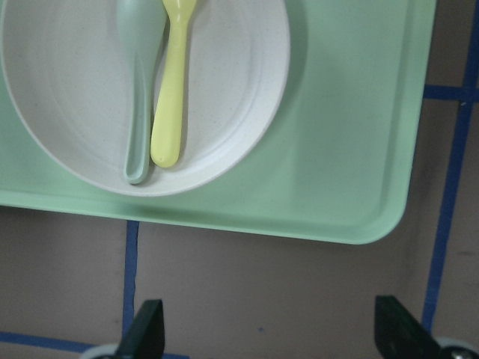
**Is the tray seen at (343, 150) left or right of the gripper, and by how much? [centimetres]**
5.9 cm to the right

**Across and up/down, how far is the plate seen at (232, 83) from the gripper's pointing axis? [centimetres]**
1.9 cm to the left / 11.6 cm up

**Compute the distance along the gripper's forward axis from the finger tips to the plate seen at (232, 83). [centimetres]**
9.3 cm

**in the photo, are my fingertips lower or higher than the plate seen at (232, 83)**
lower

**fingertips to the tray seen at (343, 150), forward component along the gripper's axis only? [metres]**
0.091 m

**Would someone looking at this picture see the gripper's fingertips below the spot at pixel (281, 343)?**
no

